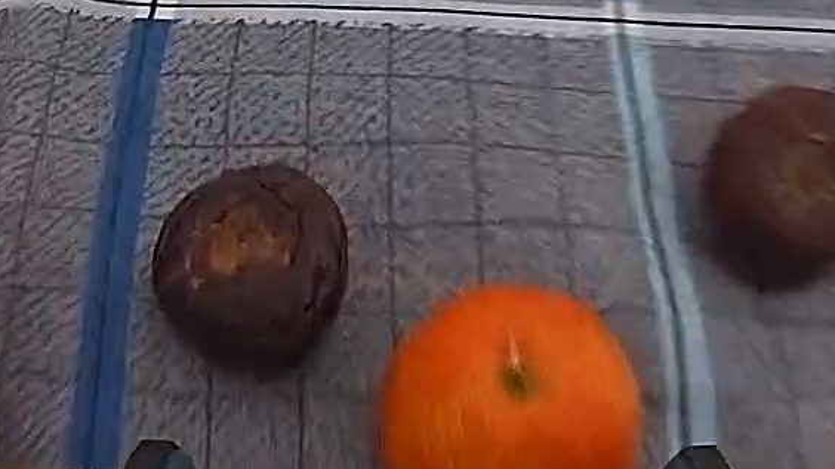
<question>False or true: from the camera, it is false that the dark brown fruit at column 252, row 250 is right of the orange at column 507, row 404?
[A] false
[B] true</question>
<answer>[B] true</answer>
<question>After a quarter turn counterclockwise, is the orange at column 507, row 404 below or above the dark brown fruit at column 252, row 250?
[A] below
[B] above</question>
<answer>[B] above</answer>
